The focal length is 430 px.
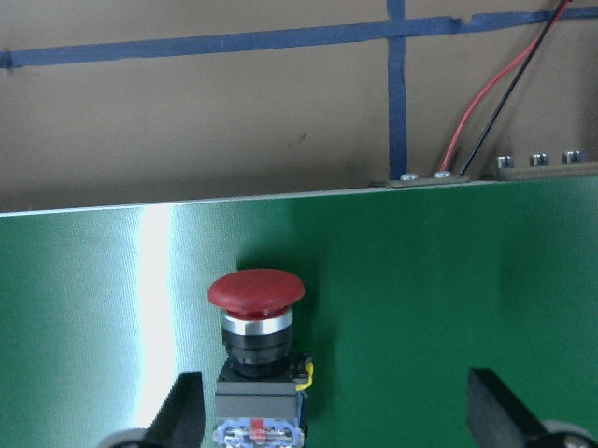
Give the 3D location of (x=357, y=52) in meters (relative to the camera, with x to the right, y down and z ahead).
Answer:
(0.033, -0.099, 0.251)

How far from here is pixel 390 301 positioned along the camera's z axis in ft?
0.638

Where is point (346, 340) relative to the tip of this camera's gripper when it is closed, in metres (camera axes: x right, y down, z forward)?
(0.009, -0.005, 0.038)

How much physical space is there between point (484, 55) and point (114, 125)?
22.3 centimetres

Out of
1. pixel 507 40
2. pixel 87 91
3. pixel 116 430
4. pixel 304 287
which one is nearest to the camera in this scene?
pixel 304 287

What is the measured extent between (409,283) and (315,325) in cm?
4.7

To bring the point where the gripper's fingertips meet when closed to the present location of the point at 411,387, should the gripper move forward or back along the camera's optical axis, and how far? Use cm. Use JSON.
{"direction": "forward", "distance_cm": 3.8}

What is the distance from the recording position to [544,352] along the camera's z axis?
0.629 feet

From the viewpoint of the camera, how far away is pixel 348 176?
0.259 m

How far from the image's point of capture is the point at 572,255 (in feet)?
0.611

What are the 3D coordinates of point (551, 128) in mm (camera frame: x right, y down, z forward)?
(143, -55, 247)

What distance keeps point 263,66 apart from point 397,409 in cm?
19.9

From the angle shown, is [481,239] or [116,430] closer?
[481,239]

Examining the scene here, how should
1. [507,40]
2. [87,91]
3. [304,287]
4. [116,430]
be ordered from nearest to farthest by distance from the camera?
1. [304,287]
2. [116,430]
3. [507,40]
4. [87,91]

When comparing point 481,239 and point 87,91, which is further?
point 87,91

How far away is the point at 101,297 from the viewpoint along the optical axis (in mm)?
205

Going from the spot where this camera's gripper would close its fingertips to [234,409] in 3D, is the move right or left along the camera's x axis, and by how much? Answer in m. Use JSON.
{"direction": "left", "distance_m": 0.038}

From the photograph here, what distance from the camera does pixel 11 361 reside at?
0.212 meters

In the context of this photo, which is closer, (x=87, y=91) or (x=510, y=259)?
(x=510, y=259)

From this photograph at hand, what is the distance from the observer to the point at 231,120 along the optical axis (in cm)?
26.2

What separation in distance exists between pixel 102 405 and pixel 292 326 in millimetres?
106

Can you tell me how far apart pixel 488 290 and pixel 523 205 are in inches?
1.56

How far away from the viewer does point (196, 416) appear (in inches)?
5.41

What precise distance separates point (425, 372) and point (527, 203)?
0.286 feet

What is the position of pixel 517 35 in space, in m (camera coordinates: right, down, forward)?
(0.121, -0.106, 0.243)

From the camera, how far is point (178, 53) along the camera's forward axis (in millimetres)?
260

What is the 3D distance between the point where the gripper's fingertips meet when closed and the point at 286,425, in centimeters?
3.3
